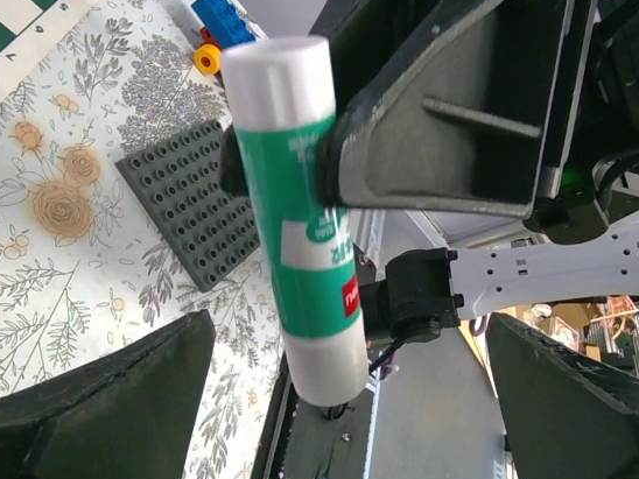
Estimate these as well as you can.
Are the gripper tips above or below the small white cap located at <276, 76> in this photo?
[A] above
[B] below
B
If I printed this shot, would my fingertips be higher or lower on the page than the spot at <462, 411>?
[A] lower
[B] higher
B
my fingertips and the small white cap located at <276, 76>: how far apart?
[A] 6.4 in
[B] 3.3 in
B
